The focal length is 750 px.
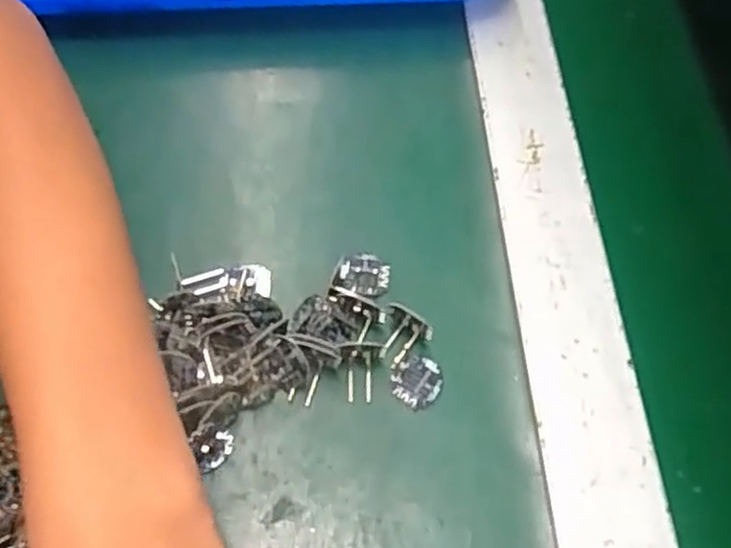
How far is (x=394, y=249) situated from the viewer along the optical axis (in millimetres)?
372

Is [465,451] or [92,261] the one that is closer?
[92,261]

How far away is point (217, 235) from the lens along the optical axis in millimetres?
371

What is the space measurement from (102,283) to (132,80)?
0.198 m

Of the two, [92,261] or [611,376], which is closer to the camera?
[92,261]

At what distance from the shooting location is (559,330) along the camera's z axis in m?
0.355

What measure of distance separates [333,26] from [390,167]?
114 millimetres

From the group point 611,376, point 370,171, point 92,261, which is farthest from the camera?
point 370,171

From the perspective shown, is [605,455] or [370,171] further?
[370,171]

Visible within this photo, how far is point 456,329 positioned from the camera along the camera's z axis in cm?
35.0

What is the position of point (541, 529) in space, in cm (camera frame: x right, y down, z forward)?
(7.3, 10.5, 31.0)

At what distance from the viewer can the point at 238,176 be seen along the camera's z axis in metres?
0.391

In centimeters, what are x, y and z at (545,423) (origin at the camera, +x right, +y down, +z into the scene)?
(7.9, 6.6, 33.2)

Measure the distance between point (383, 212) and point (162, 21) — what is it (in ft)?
0.622

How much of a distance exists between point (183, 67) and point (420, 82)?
5.38 inches

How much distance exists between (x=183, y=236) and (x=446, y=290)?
0.131 meters

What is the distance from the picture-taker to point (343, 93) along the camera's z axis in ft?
1.400

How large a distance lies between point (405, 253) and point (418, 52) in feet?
0.474

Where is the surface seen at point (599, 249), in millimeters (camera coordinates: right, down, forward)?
(118, -12, 380)

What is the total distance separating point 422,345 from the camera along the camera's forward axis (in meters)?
0.345

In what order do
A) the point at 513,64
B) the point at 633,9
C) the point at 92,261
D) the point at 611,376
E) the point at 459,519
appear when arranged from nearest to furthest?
1. the point at 92,261
2. the point at 459,519
3. the point at 611,376
4. the point at 513,64
5. the point at 633,9

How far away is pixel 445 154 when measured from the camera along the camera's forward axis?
402mm

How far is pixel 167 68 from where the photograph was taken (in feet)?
1.410
